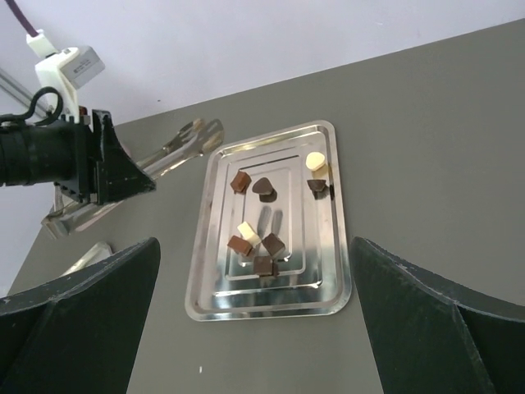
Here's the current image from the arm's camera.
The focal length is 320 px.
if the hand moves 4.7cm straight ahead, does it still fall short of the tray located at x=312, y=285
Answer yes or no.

yes

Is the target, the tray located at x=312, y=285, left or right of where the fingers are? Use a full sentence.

With respect to the fingers, the tray located at x=312, y=285 is located on the right.

